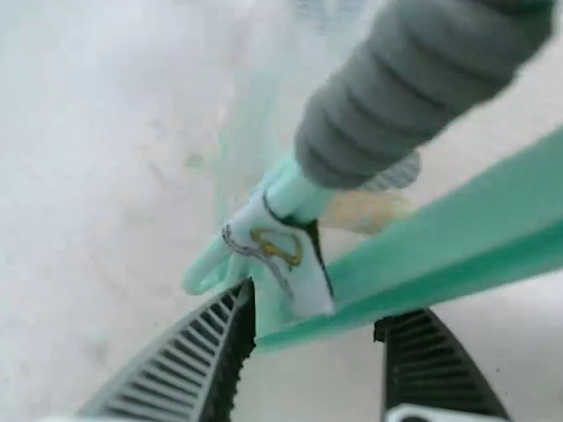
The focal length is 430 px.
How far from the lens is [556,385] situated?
0.580 ft

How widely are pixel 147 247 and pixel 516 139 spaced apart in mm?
208

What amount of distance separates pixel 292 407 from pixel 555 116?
0.21 metres

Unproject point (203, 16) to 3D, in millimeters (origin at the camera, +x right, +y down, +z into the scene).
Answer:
(-54, -135, 299)

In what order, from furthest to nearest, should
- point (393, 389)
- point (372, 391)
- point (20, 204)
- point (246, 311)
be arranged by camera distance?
point (20, 204)
point (372, 391)
point (246, 311)
point (393, 389)

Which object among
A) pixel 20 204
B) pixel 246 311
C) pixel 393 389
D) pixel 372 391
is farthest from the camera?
pixel 20 204

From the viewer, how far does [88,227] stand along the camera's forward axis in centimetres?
24.4

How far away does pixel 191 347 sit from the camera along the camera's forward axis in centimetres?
9.7

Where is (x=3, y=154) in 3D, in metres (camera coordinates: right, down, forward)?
(-0.178, -0.036, 0.277)

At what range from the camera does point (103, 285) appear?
22.8 centimetres

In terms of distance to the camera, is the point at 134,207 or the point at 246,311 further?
the point at 134,207

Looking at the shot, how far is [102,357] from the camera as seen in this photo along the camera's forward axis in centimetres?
21.1

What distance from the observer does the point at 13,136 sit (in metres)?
0.28

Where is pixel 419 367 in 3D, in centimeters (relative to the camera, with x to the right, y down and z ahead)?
(2.9, 3.2, 9.0)

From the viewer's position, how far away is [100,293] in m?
0.23

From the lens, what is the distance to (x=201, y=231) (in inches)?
9.13

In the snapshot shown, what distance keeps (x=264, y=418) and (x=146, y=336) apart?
0.227 ft

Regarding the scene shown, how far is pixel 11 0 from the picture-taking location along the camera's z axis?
34.3 cm

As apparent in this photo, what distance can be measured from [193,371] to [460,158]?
0.19m

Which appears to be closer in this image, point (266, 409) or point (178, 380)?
point (178, 380)

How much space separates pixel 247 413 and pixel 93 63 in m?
0.25

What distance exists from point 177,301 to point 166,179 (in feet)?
0.24
